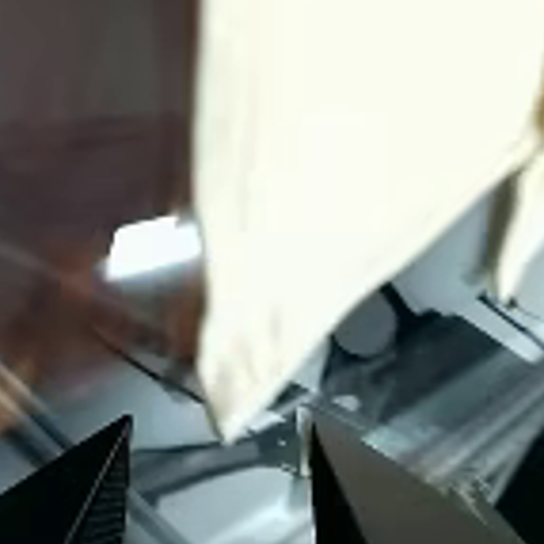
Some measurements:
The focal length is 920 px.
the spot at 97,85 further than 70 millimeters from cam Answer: yes
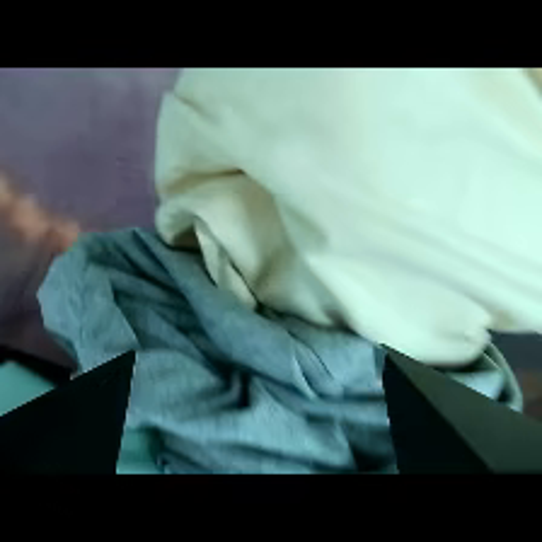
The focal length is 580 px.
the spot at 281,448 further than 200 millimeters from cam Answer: no
